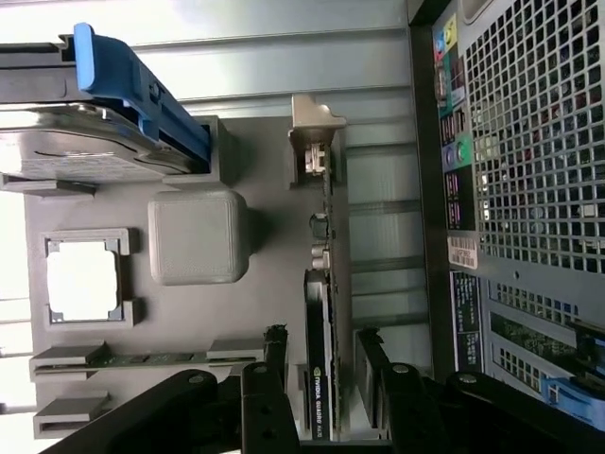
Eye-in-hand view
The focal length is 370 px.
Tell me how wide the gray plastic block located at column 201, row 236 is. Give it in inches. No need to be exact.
1 in.
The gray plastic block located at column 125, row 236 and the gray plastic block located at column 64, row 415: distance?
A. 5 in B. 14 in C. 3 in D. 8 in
A.
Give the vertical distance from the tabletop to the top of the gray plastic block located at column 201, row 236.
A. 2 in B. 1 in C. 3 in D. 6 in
D.
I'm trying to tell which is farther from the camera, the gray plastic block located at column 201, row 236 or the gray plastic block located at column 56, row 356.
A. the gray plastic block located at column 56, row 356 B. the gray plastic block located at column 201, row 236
A.
